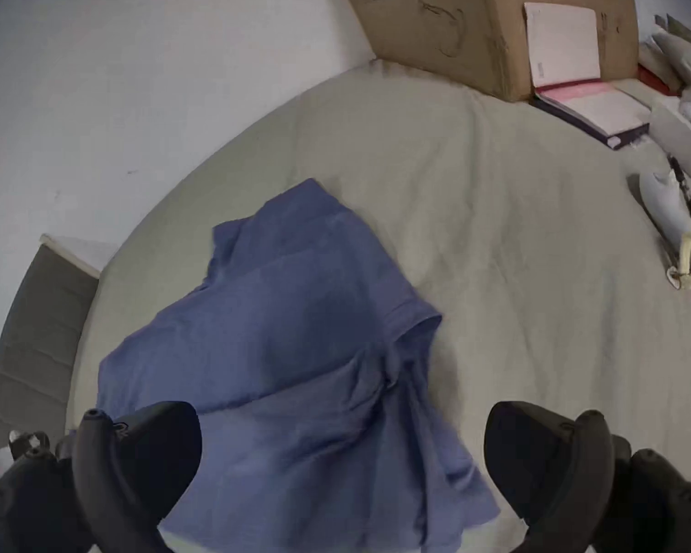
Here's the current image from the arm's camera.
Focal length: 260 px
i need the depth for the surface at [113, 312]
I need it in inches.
20.5in from the camera.

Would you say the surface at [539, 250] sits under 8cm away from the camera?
No

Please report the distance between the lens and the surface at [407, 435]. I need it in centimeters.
It's 15.1cm away.

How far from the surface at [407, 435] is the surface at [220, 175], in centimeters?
Close to 65.5cm.

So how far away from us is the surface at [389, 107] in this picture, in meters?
0.396m or so.

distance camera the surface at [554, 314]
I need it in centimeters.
Maybe 15.3cm.

